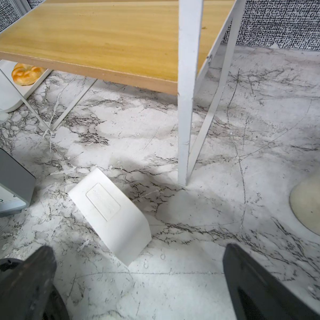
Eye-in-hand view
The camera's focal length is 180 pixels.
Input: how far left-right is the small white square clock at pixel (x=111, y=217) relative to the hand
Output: Probably 2.7 cm left.
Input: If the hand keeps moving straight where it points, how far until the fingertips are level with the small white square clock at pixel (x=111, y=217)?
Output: Estimated 6.2 cm.
